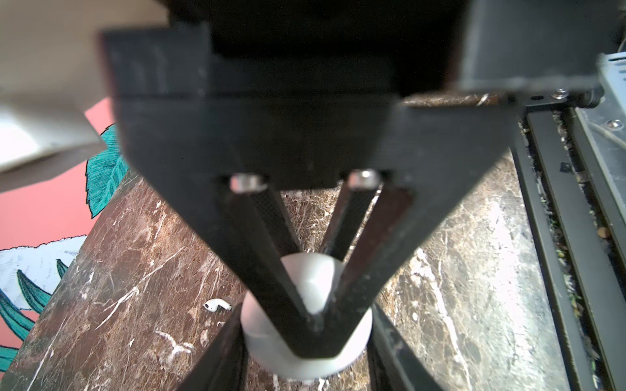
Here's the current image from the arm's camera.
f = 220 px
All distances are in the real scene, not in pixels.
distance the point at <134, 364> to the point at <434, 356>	35.4cm
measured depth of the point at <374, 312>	8.8cm
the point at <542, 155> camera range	22.9cm
